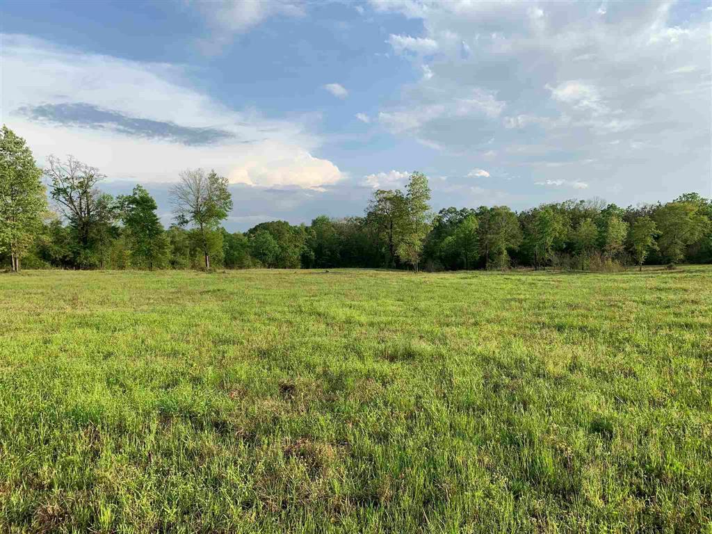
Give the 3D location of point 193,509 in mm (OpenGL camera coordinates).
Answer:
(-1338, -1997, -2746)

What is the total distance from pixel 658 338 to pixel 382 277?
27.4 metres

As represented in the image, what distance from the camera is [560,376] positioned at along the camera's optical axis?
5.39 m

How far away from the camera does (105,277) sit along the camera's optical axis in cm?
3080

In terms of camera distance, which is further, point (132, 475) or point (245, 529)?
point (132, 475)

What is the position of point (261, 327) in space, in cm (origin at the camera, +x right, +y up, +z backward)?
(-267, -171, -945)

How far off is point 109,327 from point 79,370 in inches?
170

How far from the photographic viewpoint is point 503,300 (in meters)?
14.7

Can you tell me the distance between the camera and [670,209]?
46.3 m

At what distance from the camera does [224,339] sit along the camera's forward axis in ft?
26.5

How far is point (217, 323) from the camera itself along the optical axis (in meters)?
9.96

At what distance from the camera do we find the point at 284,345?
744 cm

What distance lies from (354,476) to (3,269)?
5187cm

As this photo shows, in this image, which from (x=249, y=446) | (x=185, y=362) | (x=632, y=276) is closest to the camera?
(x=249, y=446)

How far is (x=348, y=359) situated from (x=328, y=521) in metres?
3.92

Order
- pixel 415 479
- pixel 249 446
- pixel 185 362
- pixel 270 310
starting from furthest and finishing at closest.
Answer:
pixel 270 310 > pixel 185 362 > pixel 249 446 > pixel 415 479

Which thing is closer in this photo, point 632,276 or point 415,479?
point 415,479

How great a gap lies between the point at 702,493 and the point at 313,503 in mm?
3238

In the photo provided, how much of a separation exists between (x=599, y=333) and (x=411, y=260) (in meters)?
48.8

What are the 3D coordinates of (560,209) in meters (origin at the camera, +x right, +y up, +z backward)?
(47.41, 13.28, -77.12)

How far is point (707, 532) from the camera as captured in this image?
239 centimetres

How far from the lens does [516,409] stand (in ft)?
13.9
